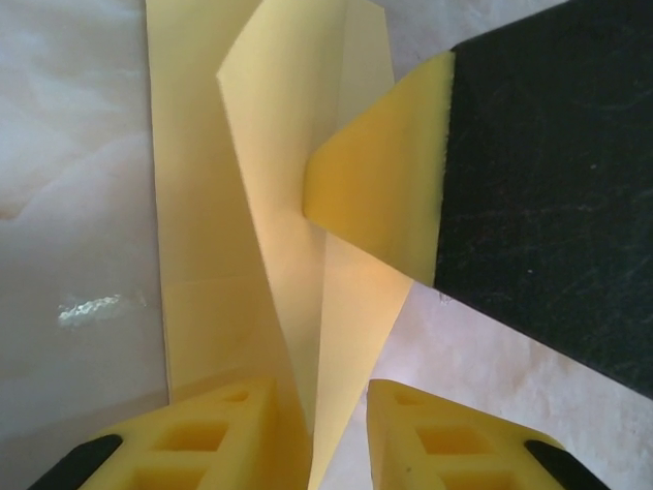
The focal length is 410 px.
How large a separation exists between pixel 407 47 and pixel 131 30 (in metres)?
0.111

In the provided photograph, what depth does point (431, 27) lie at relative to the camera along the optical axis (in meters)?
0.179

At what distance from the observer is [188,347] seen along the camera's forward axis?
0.289ft

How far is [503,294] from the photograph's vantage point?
4.7cm

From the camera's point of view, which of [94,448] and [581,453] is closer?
[94,448]

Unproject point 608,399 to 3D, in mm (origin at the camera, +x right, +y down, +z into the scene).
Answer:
(179, 98, 258)

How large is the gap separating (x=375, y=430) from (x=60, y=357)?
6.3cm

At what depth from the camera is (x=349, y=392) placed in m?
0.109

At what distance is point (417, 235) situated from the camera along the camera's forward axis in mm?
53

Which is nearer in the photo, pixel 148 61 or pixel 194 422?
pixel 194 422

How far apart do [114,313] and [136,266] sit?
0.035 ft

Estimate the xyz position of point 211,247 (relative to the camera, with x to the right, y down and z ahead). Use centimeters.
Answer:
(-2.6, 0.1, 9.1)

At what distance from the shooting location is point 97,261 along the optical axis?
0.264 feet

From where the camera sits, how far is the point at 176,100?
92 millimetres

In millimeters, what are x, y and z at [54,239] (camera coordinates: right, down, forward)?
(-52, -1, 76)

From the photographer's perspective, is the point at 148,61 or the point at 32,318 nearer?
the point at 32,318

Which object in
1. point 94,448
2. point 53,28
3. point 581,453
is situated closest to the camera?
point 94,448

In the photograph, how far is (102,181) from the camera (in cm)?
8.3

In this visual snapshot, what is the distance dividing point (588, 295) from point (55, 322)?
0.279ft

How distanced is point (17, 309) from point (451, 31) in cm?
19.8

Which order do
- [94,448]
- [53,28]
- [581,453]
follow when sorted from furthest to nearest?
1. [581,453]
2. [53,28]
3. [94,448]

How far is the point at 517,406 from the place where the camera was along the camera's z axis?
7.14 inches
